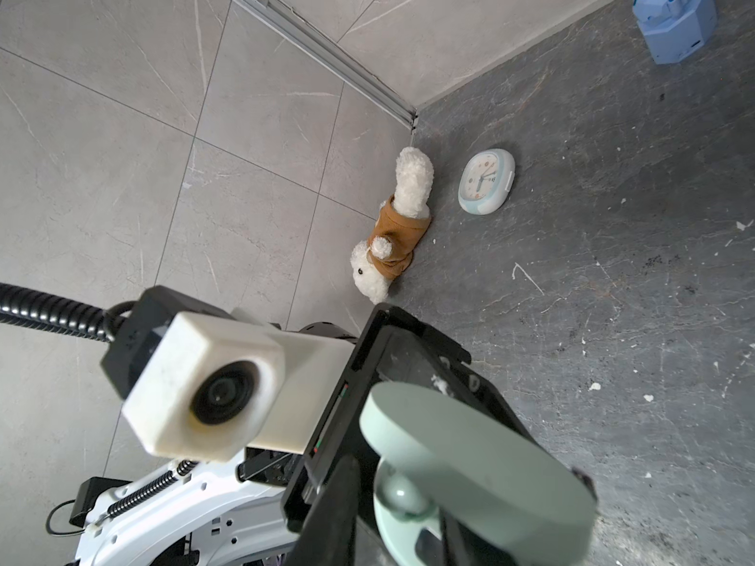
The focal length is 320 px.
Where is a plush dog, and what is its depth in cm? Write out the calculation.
Location: (379, 258)
Endpoints: (363, 294), (429, 159)
Apparent size = sqrt((429 - 363)^2 + (294 - 159)^2) = 150 px
Actual size: about 29.5 cm
Depth = focal length * actual size / apparent size = 320 * 29.5 / 150 = 62.9 cm
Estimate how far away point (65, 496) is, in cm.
51.9
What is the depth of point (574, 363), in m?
0.40
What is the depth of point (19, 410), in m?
0.48
